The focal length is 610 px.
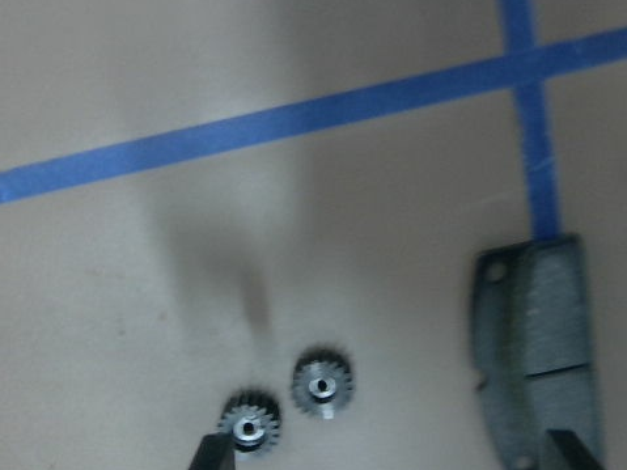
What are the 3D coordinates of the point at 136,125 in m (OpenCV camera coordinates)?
(-0.054, -0.034, 0.189)

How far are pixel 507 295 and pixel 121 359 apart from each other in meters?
0.129

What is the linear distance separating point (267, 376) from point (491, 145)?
4.18 inches

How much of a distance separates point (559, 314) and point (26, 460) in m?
0.186

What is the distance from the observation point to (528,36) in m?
0.185

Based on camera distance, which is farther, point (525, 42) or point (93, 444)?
point (93, 444)

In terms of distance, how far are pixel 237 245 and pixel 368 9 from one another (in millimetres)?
84

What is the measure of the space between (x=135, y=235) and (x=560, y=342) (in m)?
0.142

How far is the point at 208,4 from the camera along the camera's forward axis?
0.599ft

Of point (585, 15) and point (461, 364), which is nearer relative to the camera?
point (585, 15)

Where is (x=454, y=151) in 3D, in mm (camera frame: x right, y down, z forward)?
(45, -27, 192)

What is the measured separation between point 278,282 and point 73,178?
7.1cm

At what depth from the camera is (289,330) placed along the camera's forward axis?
0.204 metres

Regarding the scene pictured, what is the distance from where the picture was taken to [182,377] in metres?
0.206

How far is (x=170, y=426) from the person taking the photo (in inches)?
8.24

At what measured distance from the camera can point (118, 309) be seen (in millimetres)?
201

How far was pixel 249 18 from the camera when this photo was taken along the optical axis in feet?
0.602

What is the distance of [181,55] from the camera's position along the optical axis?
185mm

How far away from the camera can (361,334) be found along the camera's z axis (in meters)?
0.204

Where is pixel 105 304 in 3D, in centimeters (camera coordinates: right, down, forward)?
(-6.8, 2.3, 20.0)
